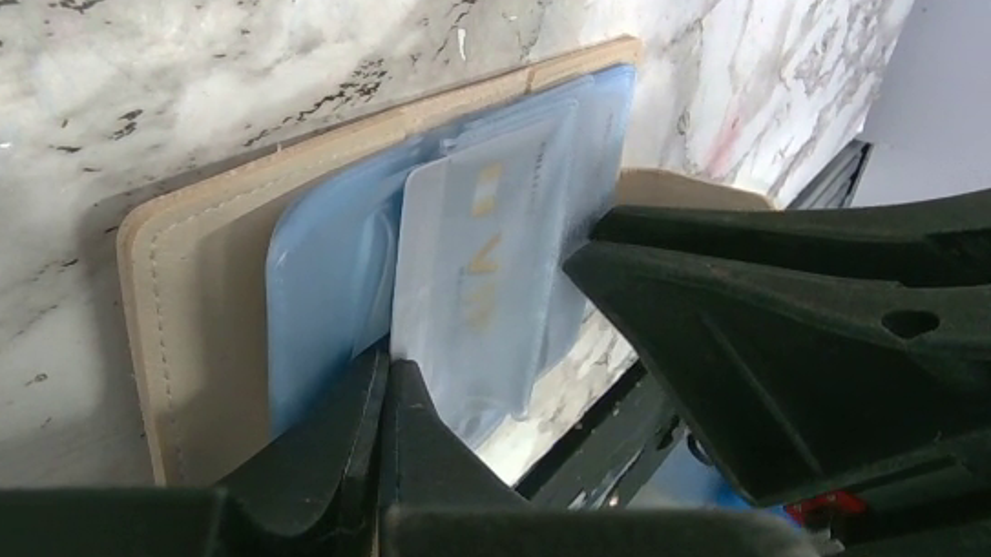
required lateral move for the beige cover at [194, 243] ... left
